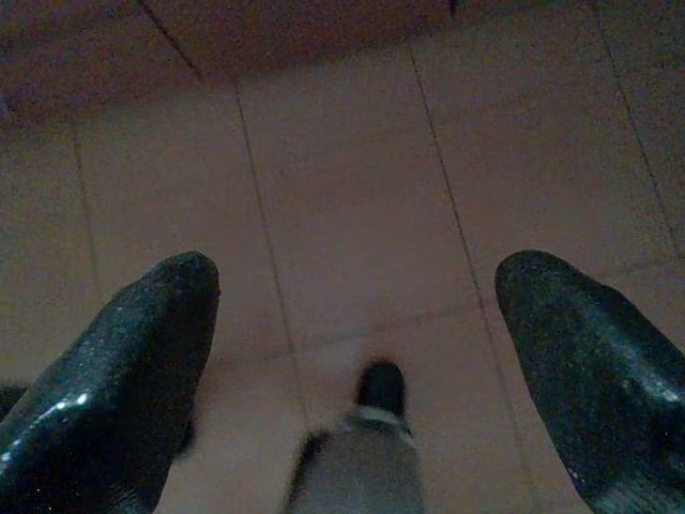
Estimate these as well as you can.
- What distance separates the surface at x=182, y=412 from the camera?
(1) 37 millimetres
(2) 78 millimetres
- (2) 78 millimetres
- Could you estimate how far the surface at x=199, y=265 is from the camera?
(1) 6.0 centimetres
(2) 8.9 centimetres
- (2) 8.9 centimetres
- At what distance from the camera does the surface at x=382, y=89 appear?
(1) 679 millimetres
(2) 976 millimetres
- (1) 679 millimetres
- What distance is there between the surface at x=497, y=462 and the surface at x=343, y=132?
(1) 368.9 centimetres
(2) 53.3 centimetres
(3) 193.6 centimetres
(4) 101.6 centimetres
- (2) 53.3 centimetres
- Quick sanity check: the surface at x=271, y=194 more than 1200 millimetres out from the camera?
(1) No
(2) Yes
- (1) No
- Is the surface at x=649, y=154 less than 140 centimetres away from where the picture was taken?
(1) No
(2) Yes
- (2) Yes
